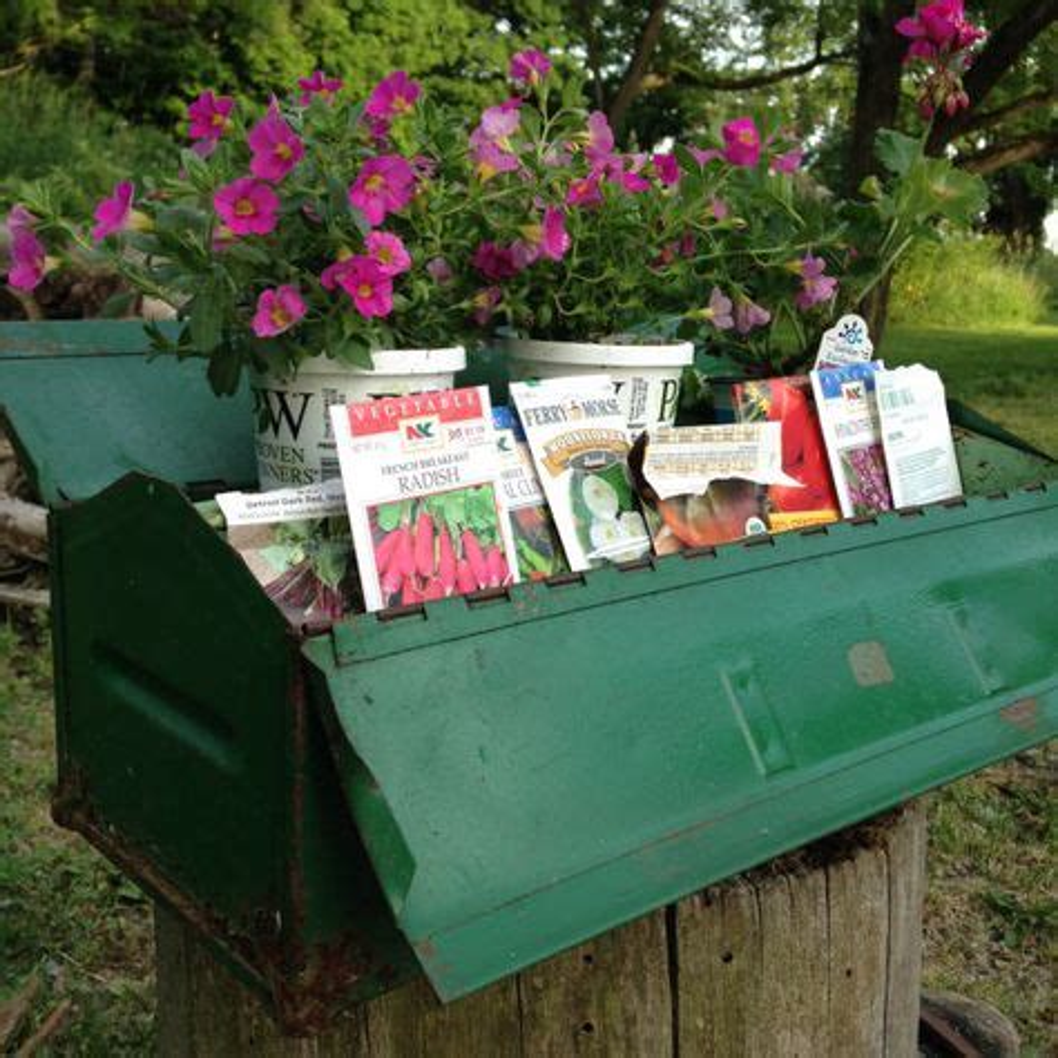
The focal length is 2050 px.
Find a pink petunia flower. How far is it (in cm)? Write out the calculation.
Pixel: (382, 186)
Edges: (360, 210), (407, 159)
Size in pixels = √((407 - 360)² + (210 - 159)²) = 69 px
Physical size ≈ 3.6 cm
Depth = focal length × physical size / size in pixels = 2050 × 3.6 / 69 = 107.0 cm
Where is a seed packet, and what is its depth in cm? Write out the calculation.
Pixel: (425, 496)
Edges: (405, 398), (443, 597)
Size in pixels = √((443 - 405)² + (597 - 398)²) = 203 px
Physical size ≈ 10.4 cm
Depth = focal length × physical size / size in pixels = 2050 × 10.4 / 203 = 105.0 cm
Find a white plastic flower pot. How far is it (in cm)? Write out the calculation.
Pixel: (313, 398)
Edges: (257, 447), (460, 347)
Size in pixels = √((460 - 257)² + (447 - 347)²) = 226 px
Physical size ≈ 12.4 cm
Depth = focal length × physical size / size in pixels = 2050 × 12.4 / 226 = 112.5 cm
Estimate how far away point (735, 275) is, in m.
1.264
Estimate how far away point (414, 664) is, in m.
0.947
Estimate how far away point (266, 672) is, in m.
0.927
